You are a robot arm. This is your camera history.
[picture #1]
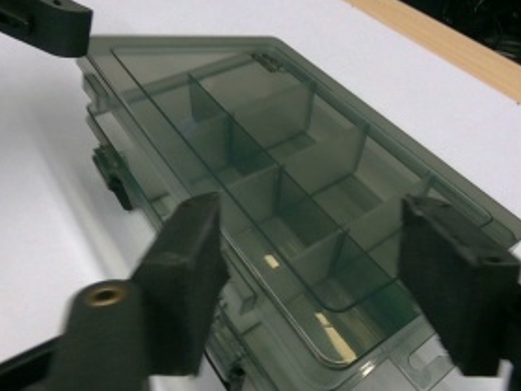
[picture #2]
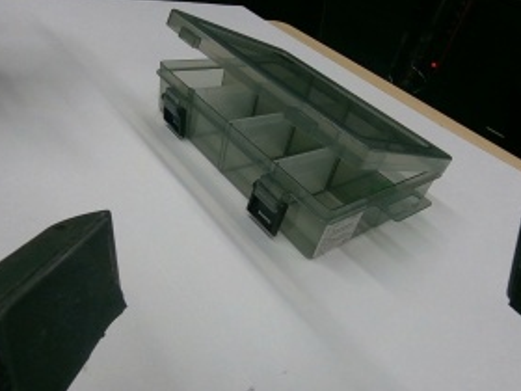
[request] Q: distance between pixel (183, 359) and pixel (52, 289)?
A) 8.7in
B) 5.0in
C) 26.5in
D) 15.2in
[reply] B
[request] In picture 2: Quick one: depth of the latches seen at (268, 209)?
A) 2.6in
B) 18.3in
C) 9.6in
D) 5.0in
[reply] C
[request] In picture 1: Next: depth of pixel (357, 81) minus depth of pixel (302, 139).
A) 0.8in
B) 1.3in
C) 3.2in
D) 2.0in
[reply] D
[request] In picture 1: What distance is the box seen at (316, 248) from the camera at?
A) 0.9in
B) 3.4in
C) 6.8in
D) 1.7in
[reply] C
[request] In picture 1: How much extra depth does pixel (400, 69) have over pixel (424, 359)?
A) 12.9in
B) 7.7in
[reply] B
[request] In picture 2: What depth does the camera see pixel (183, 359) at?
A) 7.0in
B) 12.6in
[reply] A
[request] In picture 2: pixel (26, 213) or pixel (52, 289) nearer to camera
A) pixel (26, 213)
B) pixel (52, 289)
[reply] B
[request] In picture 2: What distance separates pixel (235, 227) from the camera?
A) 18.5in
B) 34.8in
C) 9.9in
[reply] C
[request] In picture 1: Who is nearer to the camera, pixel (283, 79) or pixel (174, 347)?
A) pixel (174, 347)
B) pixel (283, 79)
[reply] A
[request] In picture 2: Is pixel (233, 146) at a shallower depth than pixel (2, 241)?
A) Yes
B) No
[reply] B
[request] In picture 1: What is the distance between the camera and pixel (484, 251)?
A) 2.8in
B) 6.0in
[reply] A
